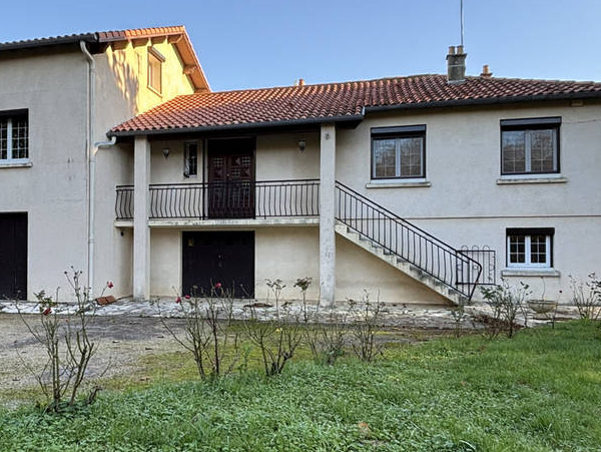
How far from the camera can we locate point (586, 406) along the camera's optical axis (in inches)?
168

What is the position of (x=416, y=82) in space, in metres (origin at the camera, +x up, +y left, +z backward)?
(4.63, -3.57, -15.51)

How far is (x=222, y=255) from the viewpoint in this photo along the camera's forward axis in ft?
43.3

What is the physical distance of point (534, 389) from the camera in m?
4.77

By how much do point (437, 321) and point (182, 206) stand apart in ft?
24.5

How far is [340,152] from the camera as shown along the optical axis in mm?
13158

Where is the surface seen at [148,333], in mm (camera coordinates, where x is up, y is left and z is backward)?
(-1936, 2776, -7803)

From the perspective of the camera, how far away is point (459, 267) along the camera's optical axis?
12579mm

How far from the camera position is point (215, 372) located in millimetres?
4508

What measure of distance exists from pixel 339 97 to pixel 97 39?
7.15m

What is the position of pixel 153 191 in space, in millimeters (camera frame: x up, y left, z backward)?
(1034, 4473, -13092)

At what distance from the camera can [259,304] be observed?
39.9ft

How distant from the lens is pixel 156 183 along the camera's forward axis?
13338mm

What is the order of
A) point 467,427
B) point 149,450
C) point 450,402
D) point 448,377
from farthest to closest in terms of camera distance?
point 448,377 → point 450,402 → point 467,427 → point 149,450

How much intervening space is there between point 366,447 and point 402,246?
987cm

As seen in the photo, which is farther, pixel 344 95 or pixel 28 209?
pixel 344 95

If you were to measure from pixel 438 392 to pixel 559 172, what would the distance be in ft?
33.3

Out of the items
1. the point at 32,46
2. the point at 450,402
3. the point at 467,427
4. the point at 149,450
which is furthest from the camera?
the point at 32,46

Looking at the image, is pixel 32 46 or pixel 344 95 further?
pixel 344 95

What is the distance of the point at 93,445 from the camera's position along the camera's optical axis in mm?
2900

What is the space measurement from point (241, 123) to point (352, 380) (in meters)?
8.61

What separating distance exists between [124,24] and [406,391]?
1420 cm

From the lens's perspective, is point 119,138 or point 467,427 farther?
point 119,138
